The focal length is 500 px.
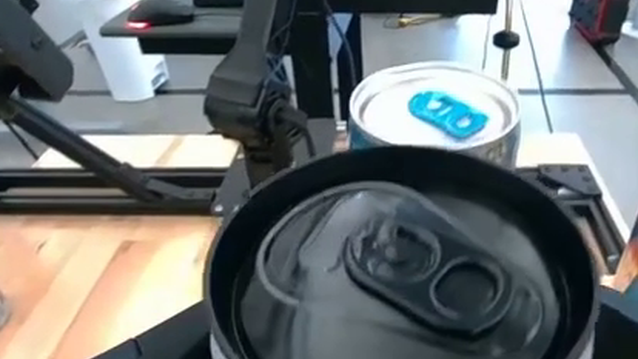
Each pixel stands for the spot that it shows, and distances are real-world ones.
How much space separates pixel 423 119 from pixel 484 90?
0.026m

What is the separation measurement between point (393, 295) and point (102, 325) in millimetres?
475

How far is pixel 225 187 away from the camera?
60.7cm

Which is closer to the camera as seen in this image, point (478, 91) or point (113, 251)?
point (478, 91)

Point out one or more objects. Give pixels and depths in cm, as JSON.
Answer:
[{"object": "dark lid", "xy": [404, 282], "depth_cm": 8.1}]

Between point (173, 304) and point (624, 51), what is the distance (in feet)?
10.732

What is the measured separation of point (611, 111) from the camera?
234.6 cm

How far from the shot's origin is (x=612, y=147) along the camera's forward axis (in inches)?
82.55

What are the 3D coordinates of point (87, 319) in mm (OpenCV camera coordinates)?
(-221, 136, 494)

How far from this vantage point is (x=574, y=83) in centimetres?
261.8

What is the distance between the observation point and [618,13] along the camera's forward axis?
2917 millimetres

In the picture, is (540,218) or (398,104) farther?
(398,104)

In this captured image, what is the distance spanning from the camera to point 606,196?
1.772 ft

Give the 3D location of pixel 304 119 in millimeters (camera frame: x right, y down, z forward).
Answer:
(-14, -65, 553)

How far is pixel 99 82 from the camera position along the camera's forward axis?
9.902 ft

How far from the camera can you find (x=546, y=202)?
8.4 cm

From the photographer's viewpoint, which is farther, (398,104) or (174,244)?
(174,244)

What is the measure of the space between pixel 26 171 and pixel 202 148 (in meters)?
0.222
